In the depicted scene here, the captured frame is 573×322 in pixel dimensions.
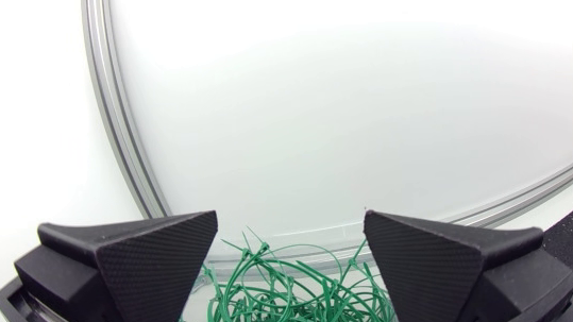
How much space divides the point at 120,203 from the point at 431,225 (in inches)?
16.48

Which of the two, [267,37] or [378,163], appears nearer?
[267,37]

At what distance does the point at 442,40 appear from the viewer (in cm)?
27.1

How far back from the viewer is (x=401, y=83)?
0.31m

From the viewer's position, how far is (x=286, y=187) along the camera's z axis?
38.5 cm

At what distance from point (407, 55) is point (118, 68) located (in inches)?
17.93

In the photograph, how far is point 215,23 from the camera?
0.29 metres

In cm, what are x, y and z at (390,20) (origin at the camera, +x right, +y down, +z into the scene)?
(14.5, -19.4, 27.2)

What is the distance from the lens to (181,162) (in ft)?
1.26

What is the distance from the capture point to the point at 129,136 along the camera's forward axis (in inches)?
13.12

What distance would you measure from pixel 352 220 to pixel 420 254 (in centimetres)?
35.3

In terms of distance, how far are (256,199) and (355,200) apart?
0.539 ft

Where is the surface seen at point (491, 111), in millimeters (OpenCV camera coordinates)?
(357, -83, 300)

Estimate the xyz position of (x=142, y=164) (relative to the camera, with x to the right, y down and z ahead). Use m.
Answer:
(-0.244, 0.007, 0.359)

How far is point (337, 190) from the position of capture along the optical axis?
1.247 ft

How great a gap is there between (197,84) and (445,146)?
40.6 centimetres

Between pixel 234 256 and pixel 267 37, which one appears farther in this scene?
pixel 234 256

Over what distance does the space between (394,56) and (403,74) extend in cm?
2.9

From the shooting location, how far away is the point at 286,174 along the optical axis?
37.6 cm

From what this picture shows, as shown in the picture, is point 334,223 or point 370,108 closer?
point 370,108

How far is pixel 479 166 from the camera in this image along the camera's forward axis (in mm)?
341
